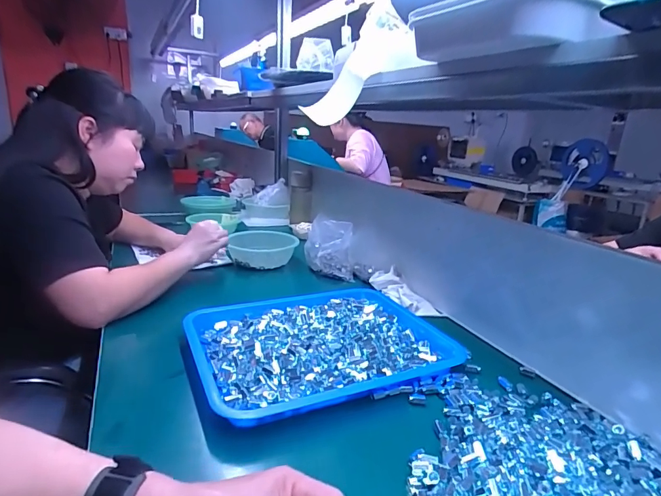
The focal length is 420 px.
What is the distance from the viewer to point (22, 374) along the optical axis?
757mm

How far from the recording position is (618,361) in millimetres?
562

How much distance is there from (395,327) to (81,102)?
0.82m

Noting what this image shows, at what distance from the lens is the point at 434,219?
2.839ft

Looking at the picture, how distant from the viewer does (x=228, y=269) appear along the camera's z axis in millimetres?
1041

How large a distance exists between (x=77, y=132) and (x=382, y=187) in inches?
27.25

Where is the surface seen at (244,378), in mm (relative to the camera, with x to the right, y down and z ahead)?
(-116, 177, 563)

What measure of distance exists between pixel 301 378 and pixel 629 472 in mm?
389

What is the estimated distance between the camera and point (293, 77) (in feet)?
3.90

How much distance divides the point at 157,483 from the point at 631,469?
49.4 centimetres

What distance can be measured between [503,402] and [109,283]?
2.143 ft

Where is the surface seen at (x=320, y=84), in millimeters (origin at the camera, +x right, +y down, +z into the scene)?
(-22, -375, 958)

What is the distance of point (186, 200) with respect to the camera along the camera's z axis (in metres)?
1.46

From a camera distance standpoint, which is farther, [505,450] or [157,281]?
[157,281]

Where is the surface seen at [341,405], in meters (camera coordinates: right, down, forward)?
(0.014, 0.210, 0.553)

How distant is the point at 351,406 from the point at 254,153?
168.2 cm

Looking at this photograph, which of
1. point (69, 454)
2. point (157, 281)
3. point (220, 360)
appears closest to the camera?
point (69, 454)

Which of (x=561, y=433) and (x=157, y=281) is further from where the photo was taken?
(x=157, y=281)

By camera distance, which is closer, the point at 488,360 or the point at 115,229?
the point at 488,360

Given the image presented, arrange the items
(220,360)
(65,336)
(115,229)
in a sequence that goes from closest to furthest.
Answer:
(220,360), (65,336), (115,229)

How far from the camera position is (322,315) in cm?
73.8

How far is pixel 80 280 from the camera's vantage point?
0.69 metres

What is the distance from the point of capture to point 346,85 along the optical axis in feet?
2.50
